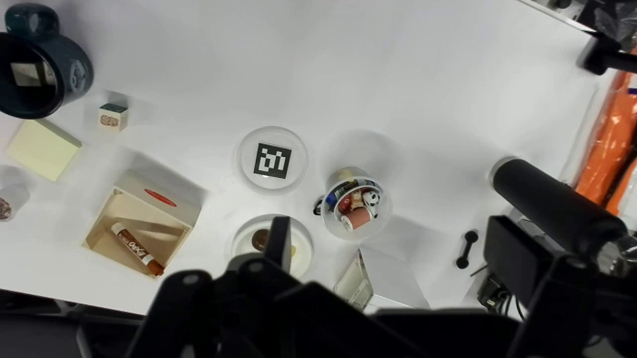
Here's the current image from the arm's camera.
**For a 5.5 inches opening, is the tall black bottle narrow enough?**
yep

**What is the distance between the camera and the table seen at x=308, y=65?**
~21.8 inches

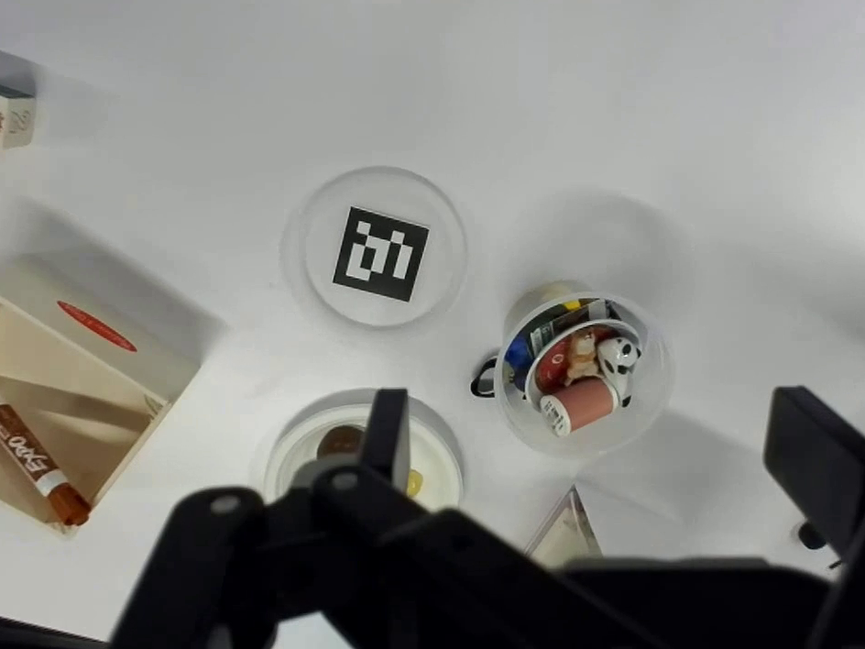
**For a 2 inches opening, is the round translucent plastic lid narrow enough?**
nope

**What is the distance between the camera and the round translucent plastic lid?**
~18.4 inches

